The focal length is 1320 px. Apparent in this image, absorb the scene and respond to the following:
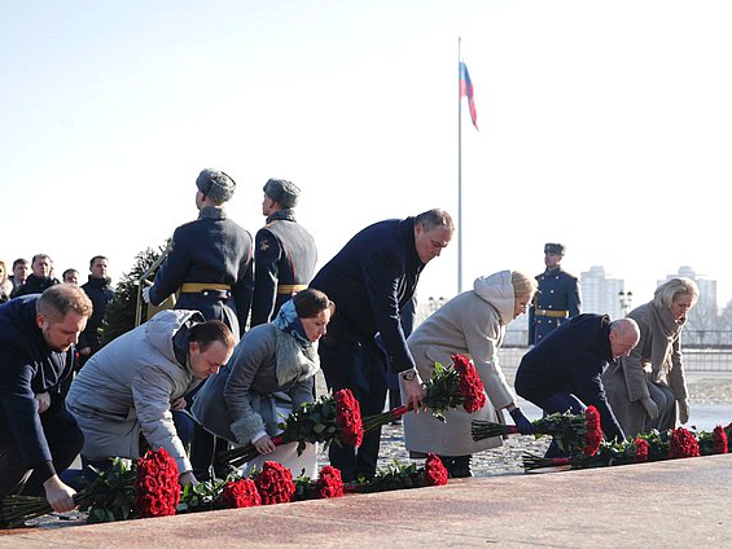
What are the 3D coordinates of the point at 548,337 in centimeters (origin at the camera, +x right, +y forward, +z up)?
(130, 943, -45)

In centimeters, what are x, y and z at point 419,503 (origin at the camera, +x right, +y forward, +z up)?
(25, 612, -106)

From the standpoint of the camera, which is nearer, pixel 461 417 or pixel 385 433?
pixel 461 417

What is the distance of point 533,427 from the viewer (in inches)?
318

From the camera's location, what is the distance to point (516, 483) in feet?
23.2

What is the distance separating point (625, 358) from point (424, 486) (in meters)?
3.50

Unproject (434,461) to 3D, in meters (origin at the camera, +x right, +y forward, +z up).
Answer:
(0.37, 7.18, -1.02)

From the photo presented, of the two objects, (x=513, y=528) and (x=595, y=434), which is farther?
(x=595, y=434)

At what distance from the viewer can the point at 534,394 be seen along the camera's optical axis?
9.32m

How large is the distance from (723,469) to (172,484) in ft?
12.4

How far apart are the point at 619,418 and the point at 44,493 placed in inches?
210

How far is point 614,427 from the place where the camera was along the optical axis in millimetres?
8998

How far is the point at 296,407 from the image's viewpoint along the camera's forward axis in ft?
23.5

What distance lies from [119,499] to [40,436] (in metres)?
0.47

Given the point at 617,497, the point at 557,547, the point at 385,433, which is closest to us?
the point at 557,547

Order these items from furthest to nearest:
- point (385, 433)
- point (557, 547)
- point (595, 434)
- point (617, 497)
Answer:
point (385, 433), point (595, 434), point (617, 497), point (557, 547)

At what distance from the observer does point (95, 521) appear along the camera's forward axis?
556 cm

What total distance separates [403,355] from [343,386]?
485 millimetres

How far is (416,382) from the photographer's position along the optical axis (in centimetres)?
736

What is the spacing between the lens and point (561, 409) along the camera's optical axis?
358 inches

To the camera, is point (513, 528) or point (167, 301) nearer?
point (513, 528)

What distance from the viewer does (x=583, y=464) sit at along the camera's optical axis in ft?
27.5

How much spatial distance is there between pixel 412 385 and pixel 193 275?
1.73 metres
